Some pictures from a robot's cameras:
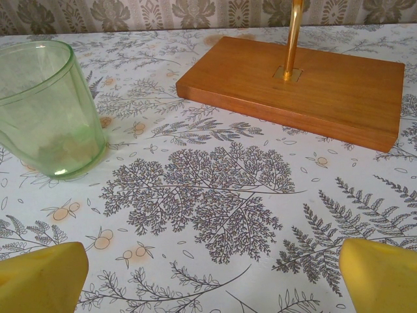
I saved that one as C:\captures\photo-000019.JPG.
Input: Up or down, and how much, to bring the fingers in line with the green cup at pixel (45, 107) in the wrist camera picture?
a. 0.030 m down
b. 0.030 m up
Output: b
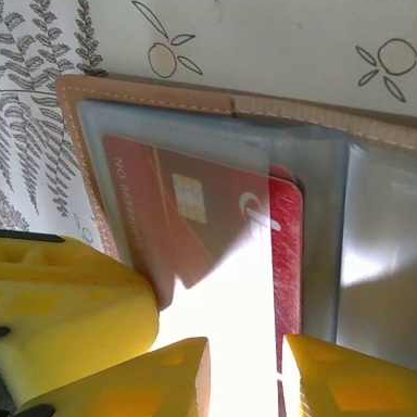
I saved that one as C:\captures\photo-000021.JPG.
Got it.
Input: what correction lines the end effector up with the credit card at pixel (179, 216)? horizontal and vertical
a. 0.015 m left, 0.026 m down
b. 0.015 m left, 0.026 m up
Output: b
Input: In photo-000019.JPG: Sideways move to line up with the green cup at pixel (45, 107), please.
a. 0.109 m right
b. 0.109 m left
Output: b
